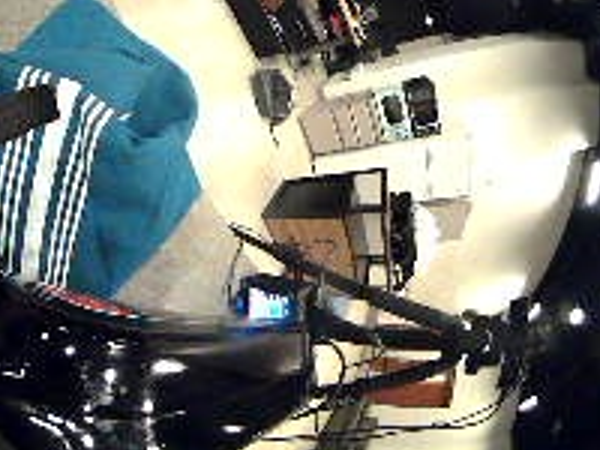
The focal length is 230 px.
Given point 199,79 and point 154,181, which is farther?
point 199,79

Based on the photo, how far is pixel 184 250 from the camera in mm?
259

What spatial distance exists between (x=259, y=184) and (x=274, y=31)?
38.85 inches

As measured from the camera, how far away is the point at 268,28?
3.492 ft

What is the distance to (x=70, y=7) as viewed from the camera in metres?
0.073

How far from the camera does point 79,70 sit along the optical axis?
9.7 cm

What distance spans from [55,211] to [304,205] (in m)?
1.203

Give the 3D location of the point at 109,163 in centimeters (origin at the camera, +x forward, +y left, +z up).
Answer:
(10.6, 11.9, 3.4)

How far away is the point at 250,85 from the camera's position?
119.5cm

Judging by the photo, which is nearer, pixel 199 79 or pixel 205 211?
pixel 205 211

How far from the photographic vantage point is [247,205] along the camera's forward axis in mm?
1207

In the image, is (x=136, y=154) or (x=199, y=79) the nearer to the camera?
(x=136, y=154)

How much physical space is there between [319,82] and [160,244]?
259.9 centimetres

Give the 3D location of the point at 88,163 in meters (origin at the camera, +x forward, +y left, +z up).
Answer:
(0.101, 0.135, 0.034)

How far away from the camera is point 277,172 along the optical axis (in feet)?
4.753

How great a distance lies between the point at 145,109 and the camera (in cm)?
16.5

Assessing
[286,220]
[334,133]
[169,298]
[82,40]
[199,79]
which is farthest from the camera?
[334,133]

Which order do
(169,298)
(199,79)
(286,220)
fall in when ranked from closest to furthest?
(169,298) < (199,79) < (286,220)

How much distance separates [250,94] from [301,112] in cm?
67.9

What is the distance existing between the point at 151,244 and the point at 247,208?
40.08 inches

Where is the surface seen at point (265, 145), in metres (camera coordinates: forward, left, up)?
(1.339, 0.204, 0.492)

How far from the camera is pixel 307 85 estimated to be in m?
1.928

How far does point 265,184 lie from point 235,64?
0.761m
